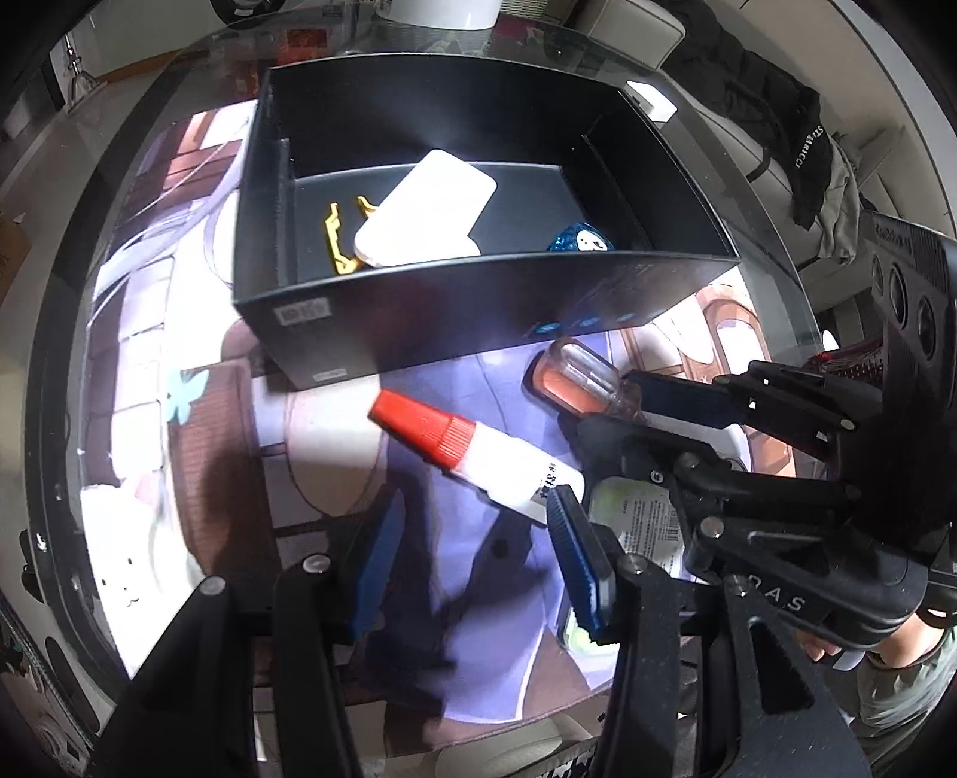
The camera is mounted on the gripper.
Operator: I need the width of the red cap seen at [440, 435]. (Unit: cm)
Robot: 1.6 cm
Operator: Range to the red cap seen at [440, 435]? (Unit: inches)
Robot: 4.9 in
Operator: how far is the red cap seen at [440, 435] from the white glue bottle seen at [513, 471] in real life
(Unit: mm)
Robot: 28 mm
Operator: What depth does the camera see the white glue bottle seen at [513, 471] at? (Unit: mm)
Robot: 123 mm
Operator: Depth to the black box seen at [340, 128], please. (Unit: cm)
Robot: 13.0 cm
